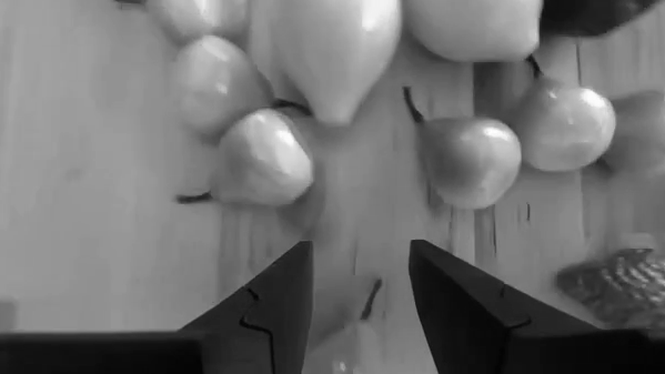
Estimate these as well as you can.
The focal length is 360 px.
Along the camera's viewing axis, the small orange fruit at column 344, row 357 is 11.5 cm out.
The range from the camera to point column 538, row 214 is 13.8 cm.
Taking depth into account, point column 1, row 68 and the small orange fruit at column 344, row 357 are 15.9 cm apart.
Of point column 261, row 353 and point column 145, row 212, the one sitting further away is point column 145, row 212.
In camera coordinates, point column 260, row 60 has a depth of 13.6 cm.
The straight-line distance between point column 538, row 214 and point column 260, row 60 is 12.2 cm.
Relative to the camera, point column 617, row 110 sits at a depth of 12.5 cm.
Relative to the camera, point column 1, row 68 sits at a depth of 13.1 cm.
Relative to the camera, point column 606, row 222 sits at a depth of 13.9 cm.
